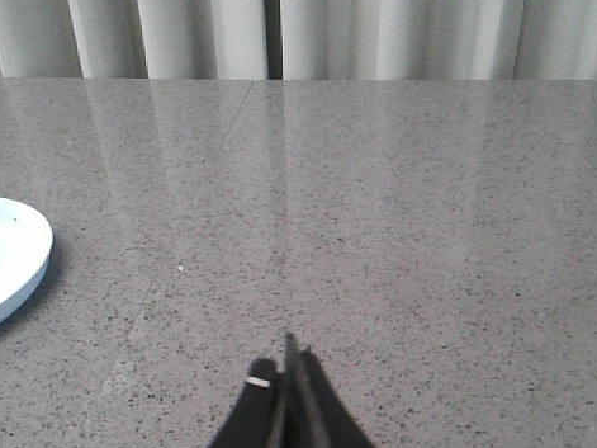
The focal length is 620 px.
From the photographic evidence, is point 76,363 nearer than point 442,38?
Yes

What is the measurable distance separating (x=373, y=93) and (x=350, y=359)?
1.440 feet

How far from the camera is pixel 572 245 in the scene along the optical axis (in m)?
0.45

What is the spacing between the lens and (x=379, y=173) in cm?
54.9

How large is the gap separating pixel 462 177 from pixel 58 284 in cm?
33.5

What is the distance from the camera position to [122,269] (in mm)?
431

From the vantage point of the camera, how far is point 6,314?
14.93 inches

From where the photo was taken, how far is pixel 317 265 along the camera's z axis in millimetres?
429

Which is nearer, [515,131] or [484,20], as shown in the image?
[515,131]

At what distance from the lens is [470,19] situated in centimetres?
72.7

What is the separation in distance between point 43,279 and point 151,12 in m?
0.45

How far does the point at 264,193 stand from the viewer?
52.1cm

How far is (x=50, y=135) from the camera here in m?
0.64

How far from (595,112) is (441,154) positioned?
0.20 meters

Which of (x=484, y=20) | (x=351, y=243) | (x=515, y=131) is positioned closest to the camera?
(x=351, y=243)

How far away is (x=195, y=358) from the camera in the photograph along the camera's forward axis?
353mm

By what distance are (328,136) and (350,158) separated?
54 millimetres

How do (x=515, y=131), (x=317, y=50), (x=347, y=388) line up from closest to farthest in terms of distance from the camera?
(x=347, y=388) → (x=515, y=131) → (x=317, y=50)

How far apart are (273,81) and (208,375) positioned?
497mm

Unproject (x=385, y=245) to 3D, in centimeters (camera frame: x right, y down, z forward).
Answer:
(6.3, 1.6, 45.1)

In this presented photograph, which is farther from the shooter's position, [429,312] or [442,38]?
[442,38]

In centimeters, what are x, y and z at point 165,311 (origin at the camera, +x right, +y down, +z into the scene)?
(-8.4, 5.5, 39.0)

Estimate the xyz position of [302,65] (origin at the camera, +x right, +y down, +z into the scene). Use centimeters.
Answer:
(0.4, -19.5, 77.3)
